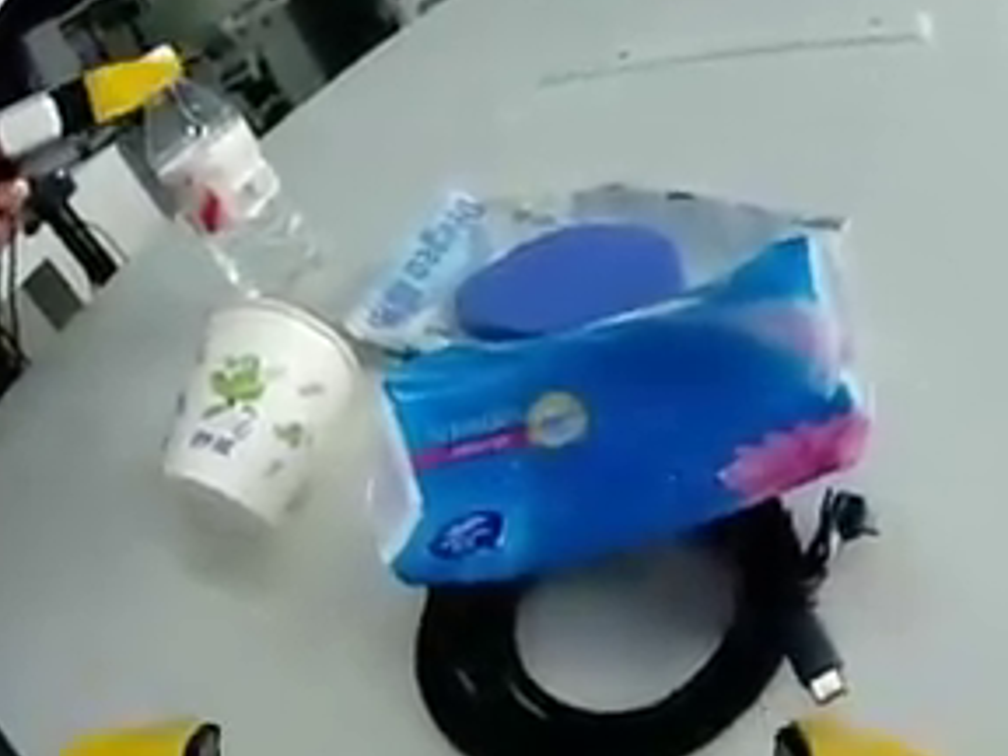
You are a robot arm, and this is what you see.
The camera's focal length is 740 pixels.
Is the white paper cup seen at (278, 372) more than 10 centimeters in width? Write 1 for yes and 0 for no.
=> 0
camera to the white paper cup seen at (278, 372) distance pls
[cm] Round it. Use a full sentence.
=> Along the camera's viewing axis, the white paper cup seen at (278, 372) is 28 centimeters out.
